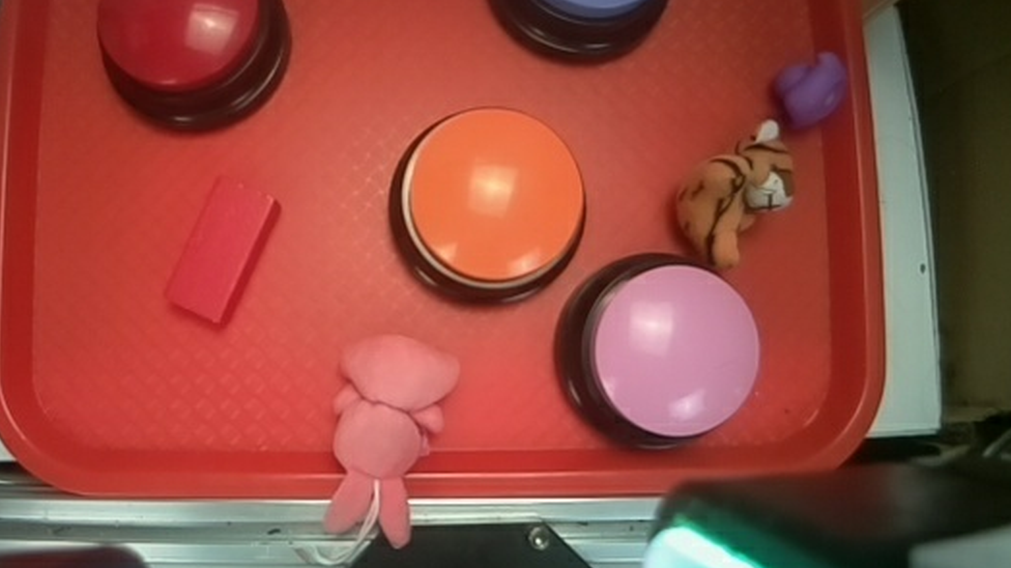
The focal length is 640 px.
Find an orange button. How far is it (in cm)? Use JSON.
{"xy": [488, 199], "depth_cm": 25.7}
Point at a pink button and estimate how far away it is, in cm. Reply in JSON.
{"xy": [671, 344], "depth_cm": 25.7}
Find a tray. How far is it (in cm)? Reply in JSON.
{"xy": [58, 404], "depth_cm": 28.4}
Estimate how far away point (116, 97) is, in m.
0.290
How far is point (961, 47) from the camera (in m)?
0.283
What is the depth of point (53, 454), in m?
0.273
